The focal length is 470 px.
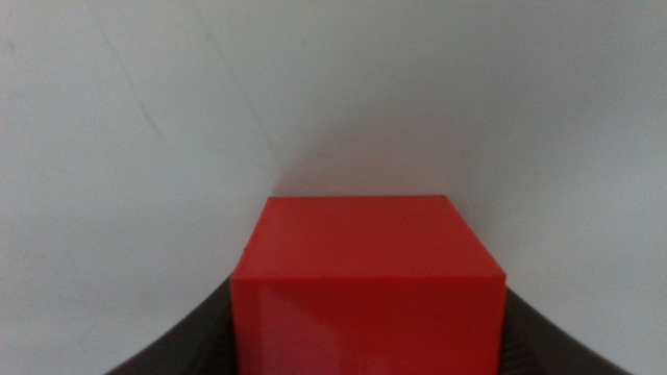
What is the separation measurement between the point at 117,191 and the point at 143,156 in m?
0.013

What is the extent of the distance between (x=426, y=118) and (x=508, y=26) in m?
0.030

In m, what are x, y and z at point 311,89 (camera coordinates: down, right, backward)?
(-0.026, -0.006, -0.124)

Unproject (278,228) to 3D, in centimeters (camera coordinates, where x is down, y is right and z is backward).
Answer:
(1.0, -1.3, -10.8)

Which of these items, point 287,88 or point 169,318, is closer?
point 287,88

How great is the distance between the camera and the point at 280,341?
8.9 centimetres

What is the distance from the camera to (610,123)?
0.127 m

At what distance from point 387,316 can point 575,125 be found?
7.9cm

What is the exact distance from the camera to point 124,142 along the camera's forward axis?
129mm

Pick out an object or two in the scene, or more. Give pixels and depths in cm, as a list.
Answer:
- red cube (370, 274): 8.6 cm

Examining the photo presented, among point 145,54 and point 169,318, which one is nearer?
point 145,54

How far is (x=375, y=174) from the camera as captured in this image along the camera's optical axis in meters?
0.131

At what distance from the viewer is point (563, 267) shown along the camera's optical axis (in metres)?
0.140

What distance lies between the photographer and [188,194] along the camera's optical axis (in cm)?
13.3

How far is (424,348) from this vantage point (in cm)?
8.9

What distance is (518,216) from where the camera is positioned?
0.443 feet

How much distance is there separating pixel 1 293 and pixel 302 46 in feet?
0.388
